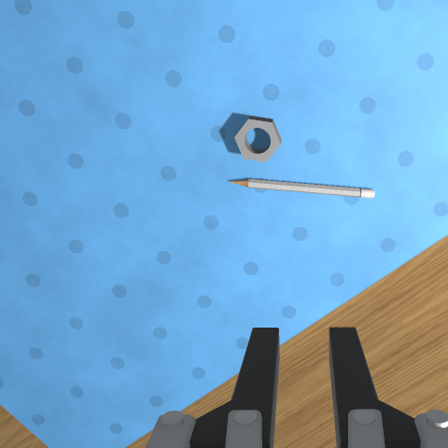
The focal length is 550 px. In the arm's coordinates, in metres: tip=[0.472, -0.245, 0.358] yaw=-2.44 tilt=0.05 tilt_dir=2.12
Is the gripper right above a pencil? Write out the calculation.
Pencil: pixel (306, 188)
Where the gripper would land: (305, 136)
Offset right in the image ≈ 0.001 m
Offset up in the image ≈ -0.043 m
Image right, in the arm's axes = (cos(yaw), sin(yaw)) = (cos(-2.44), sin(-2.44)) = (-0.764, -0.645)
Image up, in the arm's axes = (-sin(yaw), cos(yaw)) = (0.645, -0.764)
Move = offset right × image right + offset up × image up = 0.001 × (-0.764, -0.645) + (-0.043) × (0.645, -0.764) = (-0.028, 0.032) m
Target = tip + move = (0.472, -0.245) + (-0.028, 0.032) = (0.444, -0.213) m
Distance to move = √((-0.028)² + 0.032²) = 0.043 m
Lined up (within 0.02 m)? 0.043 ≥ 0.02, so no
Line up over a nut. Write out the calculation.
Nut: pixel (249, 149)
Where the gripper would land: (305, 136)
Offset right in the image ≈ -0.045 m
Offset up in the image ≈ -0.008 m
Image right, in the arm's axes = (cos(yaw), sin(yaw)) = (cos(-2.44), sin(-2.44)) = (-0.764, -0.645)
Image up, in the arm's axes = (-sin(yaw), cos(yaw)) = (0.645, -0.764)
Move = offset right × image right + offset up × image up = -0.045 × (-0.764, -0.645) + (-0.008) × (0.645, -0.764) = (0.029, 0.035) m
Target = tip + move = (0.472, -0.245) + (0.029, 0.035) = (0.501, -0.210) m
Distance to move = √(0.029² + 0.035²) = 0.045 m
Lined up already (within 0.02 m)? 0.045 ≥ 0.02, so no
